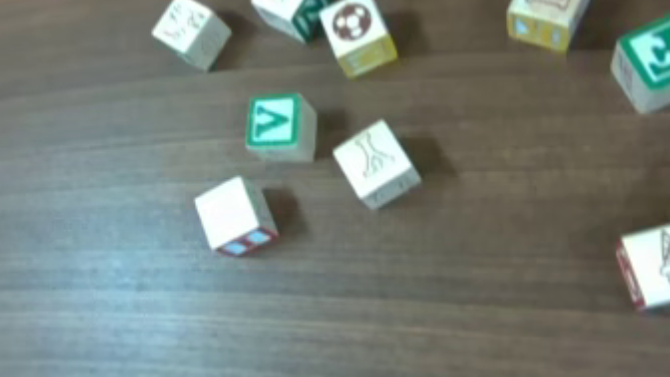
What is the depth value of pixel (429, 374) (centimeters)? A rough figure will do. about 32cm
Give the depth of pixel (178, 156) relative to the camera. Give it in centimeters. A rough figure will do. about 39cm
How far does the camera sit from pixel (513, 350) (centimeters)? A rough figure will do. about 31cm
What's the depth of pixel (447, 170) in this frame (centimeters)? A rough figure will do. about 34cm
Pixel (42, 162) — depth (centimeters)? A rough figure will do. about 42cm
How far off is pixel (184, 230) from whoever took this picture (centimeters)? A rough figure will do. about 38cm
